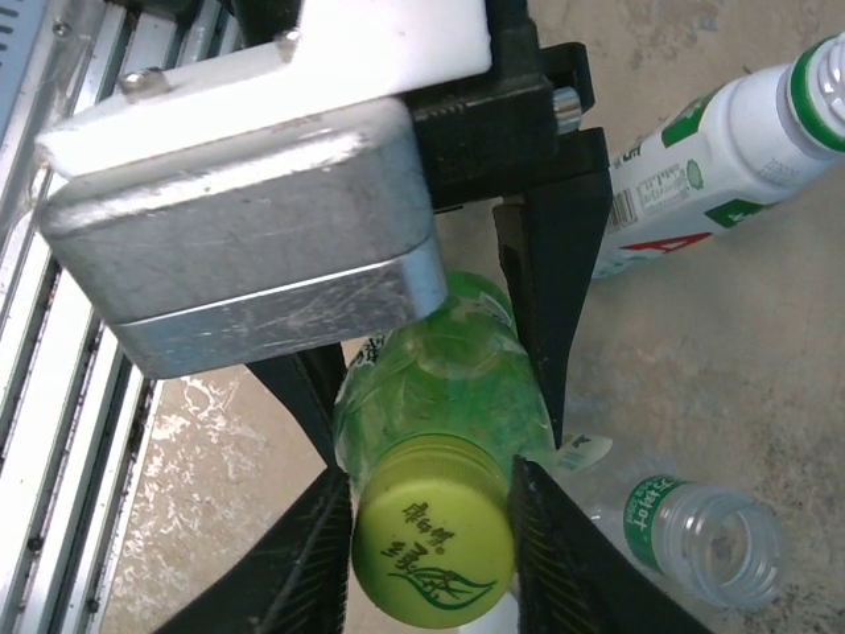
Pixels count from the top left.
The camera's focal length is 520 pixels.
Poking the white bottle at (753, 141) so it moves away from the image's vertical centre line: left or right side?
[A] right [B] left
B

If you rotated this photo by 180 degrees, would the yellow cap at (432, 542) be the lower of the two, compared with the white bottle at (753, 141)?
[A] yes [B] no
B

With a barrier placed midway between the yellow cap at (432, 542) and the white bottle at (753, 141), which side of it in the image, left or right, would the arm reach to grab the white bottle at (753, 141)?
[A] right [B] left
A

